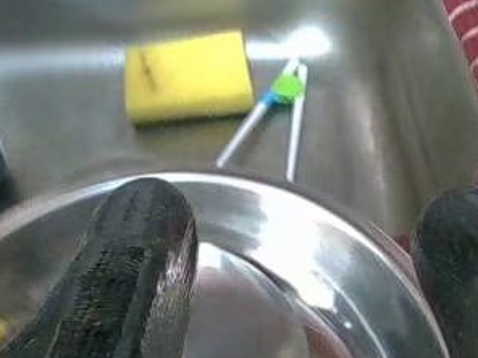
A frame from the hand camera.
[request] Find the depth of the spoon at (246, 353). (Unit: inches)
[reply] 7.0 inches
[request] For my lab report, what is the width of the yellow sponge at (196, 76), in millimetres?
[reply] 92 millimetres
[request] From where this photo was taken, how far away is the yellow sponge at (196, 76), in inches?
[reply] 19.2 inches
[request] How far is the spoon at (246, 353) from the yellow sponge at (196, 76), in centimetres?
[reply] 33.4 centimetres
